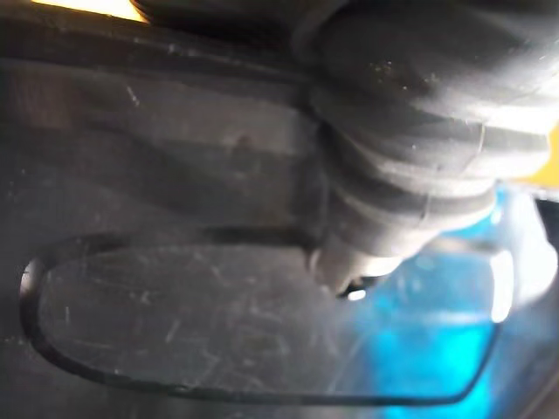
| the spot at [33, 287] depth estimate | 11 cm |
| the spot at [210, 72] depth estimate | 10 cm |
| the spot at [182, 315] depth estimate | 12 cm |
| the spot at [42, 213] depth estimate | 11 cm |
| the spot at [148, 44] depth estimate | 9 cm |
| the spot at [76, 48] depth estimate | 9 cm |
